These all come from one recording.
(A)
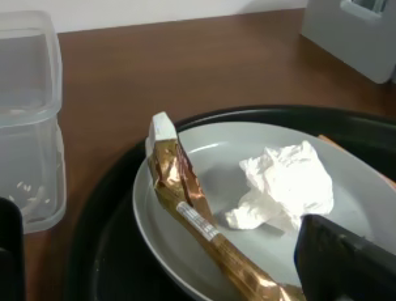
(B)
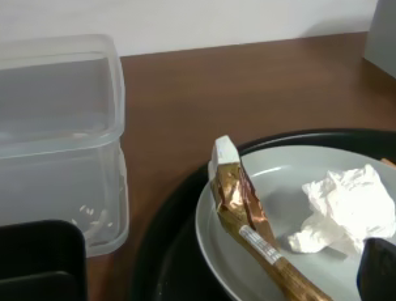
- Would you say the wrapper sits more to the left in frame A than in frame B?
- yes
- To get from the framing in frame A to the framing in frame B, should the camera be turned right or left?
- left
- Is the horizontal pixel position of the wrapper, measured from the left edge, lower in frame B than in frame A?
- no
